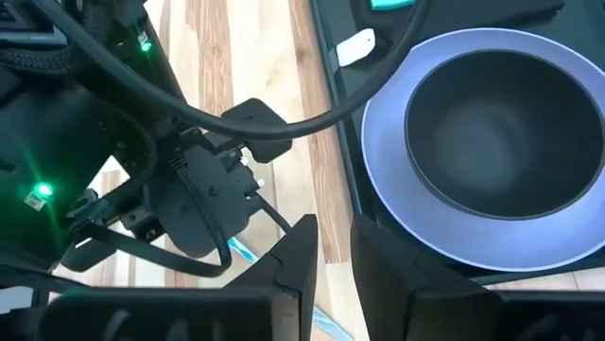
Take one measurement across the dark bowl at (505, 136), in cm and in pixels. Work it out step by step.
True size ≈ 14.5 cm
Opposite edges: (503, 51), (503, 218)
Size in the image = 218 - 51 = 167 px
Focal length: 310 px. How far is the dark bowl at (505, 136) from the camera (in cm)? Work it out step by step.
Distance from the camera = focal length × true size / size in the image = 310 × 14.5 / 167 = 26.9 cm
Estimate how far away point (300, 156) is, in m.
0.357
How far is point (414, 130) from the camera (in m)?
0.277
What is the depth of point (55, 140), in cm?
12.2
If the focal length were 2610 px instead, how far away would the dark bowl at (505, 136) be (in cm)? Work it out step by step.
Distance from the camera = focal length × true size / size in the image = 2610 × 14.5 / 167 = 226.6 cm
